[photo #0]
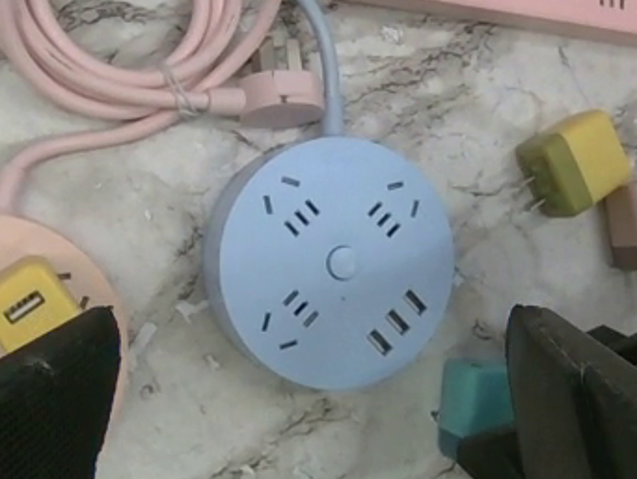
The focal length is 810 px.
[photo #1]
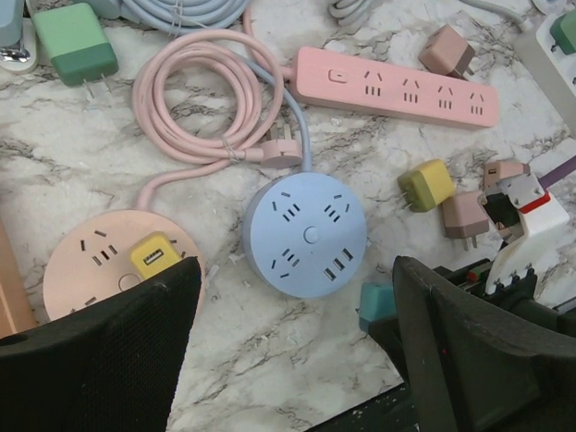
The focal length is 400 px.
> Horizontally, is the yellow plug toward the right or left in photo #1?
Left.
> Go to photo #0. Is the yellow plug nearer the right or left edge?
Left.
